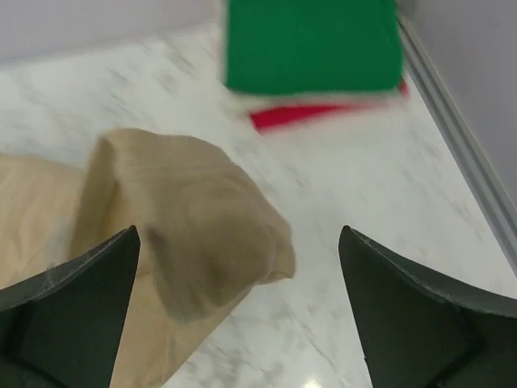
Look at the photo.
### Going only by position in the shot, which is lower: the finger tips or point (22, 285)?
point (22, 285)

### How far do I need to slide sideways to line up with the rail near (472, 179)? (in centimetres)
right: 30.0cm

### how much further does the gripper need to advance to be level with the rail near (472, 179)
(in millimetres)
222mm

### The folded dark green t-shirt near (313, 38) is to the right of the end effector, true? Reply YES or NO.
YES

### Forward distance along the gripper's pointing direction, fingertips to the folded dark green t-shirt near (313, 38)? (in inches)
14.7in

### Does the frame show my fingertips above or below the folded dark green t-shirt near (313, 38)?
below

